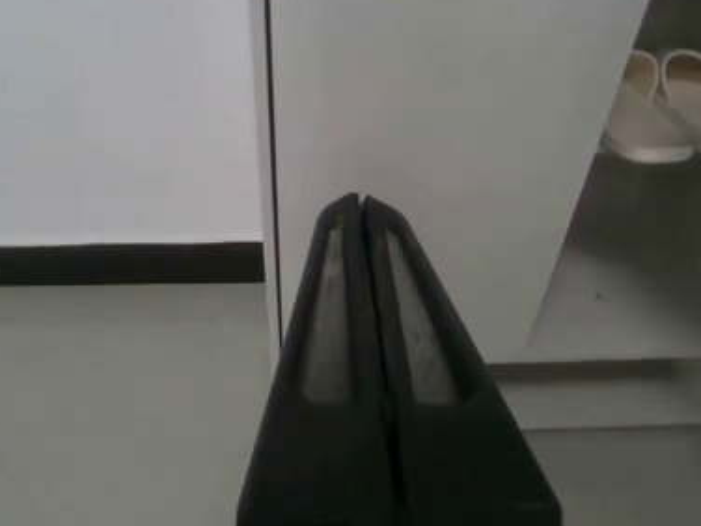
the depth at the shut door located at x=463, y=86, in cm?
around 40.1 cm

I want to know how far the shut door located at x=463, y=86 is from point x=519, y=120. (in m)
around 0.051 m

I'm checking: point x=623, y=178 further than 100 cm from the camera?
no

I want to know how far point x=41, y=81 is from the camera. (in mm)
around 629 mm

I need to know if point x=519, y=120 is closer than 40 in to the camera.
yes

